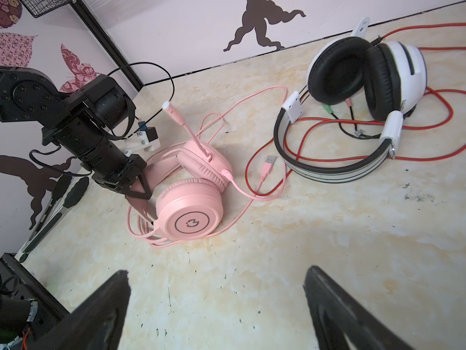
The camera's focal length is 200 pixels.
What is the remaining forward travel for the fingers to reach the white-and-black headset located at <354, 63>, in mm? ~292 millimetres
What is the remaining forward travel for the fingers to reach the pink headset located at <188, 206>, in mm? ~158 millimetres
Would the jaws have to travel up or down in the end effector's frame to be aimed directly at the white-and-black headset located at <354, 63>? Up
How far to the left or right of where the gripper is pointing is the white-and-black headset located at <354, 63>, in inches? Right by 9 inches
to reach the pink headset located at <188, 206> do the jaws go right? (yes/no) No
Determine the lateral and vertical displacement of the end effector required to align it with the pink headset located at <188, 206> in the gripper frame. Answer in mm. Left by 36 millimetres; down by 81 millimetres
